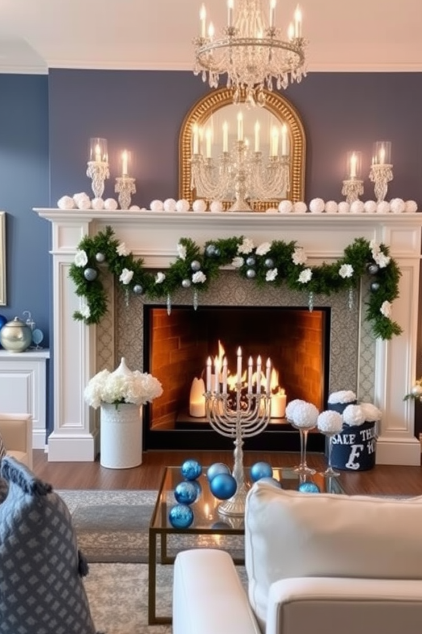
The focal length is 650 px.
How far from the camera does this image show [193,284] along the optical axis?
4.67m

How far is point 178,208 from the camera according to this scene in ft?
15.3

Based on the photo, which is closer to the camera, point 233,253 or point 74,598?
point 74,598

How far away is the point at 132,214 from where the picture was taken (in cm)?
463

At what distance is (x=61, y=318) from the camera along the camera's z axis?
15.6ft

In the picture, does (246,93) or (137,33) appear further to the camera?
(137,33)

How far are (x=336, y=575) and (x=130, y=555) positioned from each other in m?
2.02

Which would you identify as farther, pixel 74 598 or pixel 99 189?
pixel 99 189

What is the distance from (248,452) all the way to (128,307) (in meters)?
1.43

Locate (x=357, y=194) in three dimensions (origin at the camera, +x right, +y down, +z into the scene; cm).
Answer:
(106, -88, 467)

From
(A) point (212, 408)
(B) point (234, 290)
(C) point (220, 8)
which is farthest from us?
(B) point (234, 290)

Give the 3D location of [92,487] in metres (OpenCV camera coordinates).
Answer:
(-0.75, 1.09, 4.12)

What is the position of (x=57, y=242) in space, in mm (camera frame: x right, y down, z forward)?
(-1095, -530, 4692)

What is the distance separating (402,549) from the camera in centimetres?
127

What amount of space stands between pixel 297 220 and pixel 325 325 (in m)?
0.84

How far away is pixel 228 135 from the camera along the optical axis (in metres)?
4.75

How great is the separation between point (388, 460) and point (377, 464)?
0.09 meters

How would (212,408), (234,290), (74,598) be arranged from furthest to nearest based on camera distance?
(234,290) > (212,408) > (74,598)

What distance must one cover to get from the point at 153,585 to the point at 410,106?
384 centimetres

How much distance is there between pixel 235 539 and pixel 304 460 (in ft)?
1.74

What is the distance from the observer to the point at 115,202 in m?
4.70

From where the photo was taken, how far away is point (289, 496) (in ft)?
4.36

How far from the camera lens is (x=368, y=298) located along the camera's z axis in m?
4.77
